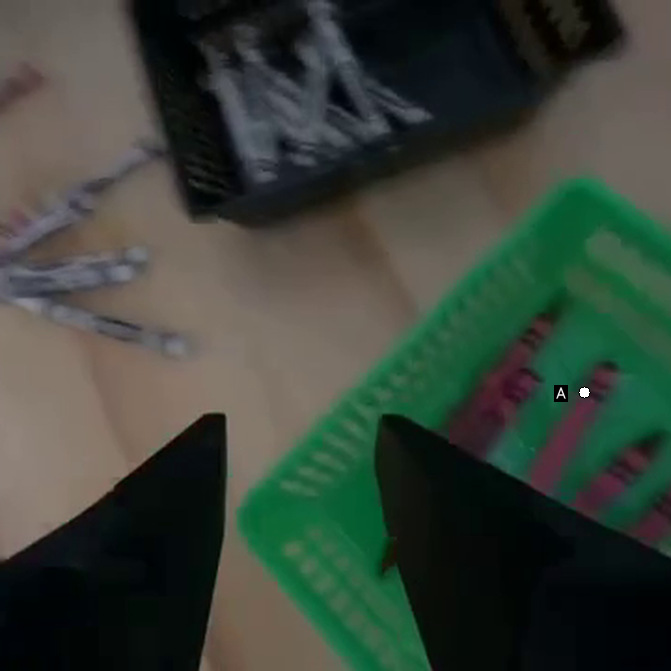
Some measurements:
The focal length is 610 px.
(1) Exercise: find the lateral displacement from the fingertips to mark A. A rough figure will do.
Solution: Right 11 cm
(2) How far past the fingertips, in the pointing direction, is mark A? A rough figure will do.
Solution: 10 cm
